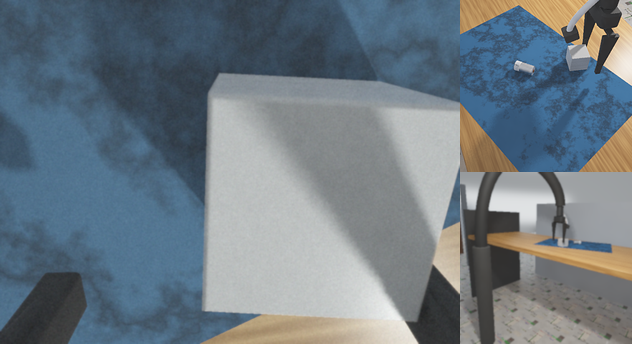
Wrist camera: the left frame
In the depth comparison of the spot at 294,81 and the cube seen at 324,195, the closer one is the cube seen at 324,195.
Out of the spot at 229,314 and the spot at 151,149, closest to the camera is the spot at 151,149.
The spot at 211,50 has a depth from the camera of 110 millimeters.
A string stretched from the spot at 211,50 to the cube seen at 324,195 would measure 61 millimeters.
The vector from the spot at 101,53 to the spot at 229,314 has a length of 104 millimeters.
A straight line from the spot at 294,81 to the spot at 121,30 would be 53 millimeters long.
